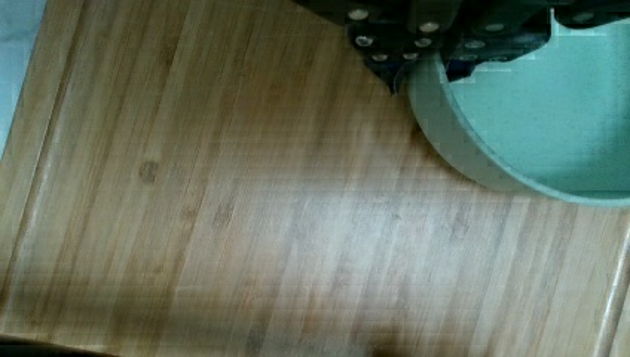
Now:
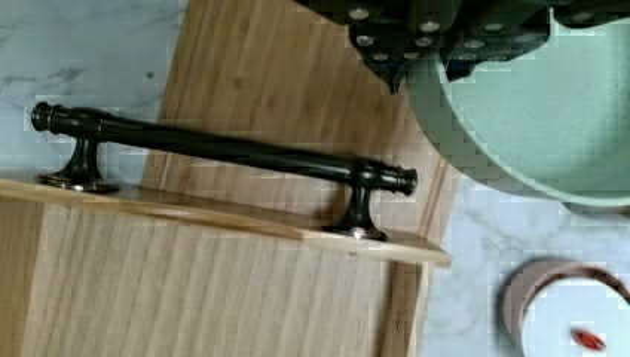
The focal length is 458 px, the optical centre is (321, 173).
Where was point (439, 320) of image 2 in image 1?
out of view
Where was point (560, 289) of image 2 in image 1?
out of view
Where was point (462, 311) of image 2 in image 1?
out of view
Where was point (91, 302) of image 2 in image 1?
out of view
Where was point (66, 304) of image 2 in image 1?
out of view
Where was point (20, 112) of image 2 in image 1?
out of view
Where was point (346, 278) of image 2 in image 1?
out of view
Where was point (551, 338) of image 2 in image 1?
out of view
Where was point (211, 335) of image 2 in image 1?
out of view
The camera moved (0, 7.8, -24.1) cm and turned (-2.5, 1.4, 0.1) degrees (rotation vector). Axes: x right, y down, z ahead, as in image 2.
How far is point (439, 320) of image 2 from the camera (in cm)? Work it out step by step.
Same point in image 1: out of view, so can't triangulate
Depth by eye ≈ 46.8 cm
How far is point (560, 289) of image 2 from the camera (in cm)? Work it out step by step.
Same point in image 1: out of view, so can't triangulate
Depth by eye ≈ 42.1 cm
